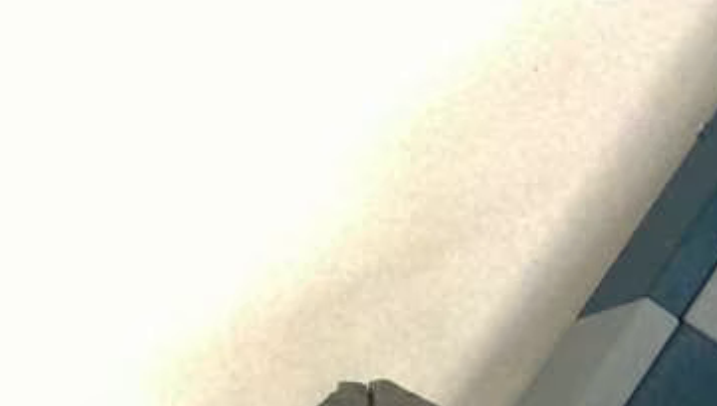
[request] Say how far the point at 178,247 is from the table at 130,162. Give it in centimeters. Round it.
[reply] Around 4 cm.
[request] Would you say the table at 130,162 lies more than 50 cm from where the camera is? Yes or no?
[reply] No.
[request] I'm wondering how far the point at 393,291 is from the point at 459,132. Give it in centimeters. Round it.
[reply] Around 6 cm.
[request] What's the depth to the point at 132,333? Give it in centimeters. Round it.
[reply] Around 31 cm.
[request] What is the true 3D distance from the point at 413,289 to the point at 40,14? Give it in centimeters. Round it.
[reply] Around 18 cm.
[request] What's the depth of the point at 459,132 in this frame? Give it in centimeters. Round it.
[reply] Around 32 cm.
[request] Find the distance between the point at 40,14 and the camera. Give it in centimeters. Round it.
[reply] Around 33 cm.
